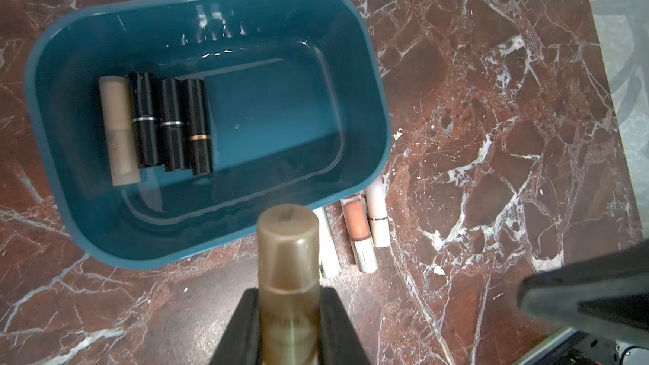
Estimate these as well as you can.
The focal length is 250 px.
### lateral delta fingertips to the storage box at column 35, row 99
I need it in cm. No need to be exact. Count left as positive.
16

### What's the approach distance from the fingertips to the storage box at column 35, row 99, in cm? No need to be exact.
9

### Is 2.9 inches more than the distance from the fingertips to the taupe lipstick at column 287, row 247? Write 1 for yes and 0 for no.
1

